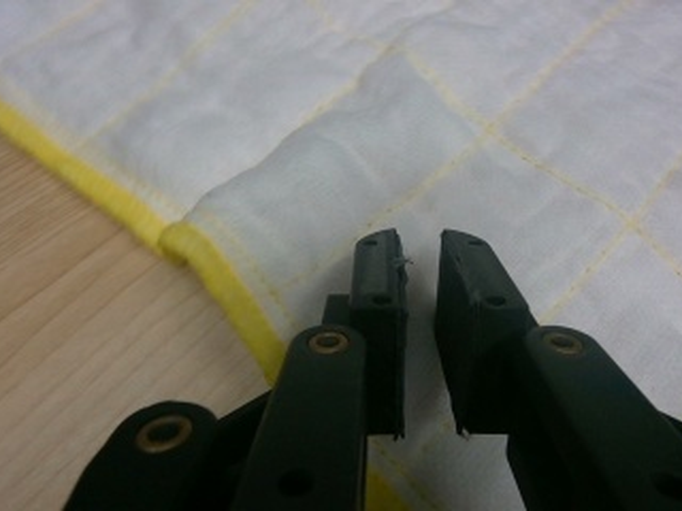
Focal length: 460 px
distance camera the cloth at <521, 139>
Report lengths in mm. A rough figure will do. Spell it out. One hundred thirty-three millimetres.
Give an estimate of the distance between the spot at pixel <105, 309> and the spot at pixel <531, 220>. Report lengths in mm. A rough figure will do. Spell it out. One hundred eleven millimetres.
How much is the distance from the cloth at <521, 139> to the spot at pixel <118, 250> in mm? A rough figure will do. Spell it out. One hundred sixteen millimetres.
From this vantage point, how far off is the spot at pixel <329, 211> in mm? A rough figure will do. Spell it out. One hundred twenty-five millimetres.
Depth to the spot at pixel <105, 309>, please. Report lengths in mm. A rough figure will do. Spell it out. One hundred seventeen millimetres.
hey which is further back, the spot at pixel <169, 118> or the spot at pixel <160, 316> The spot at pixel <169, 118>.
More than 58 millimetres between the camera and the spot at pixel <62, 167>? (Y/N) Y.
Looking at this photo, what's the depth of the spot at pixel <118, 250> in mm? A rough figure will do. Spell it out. One hundred twenty-four millimetres.
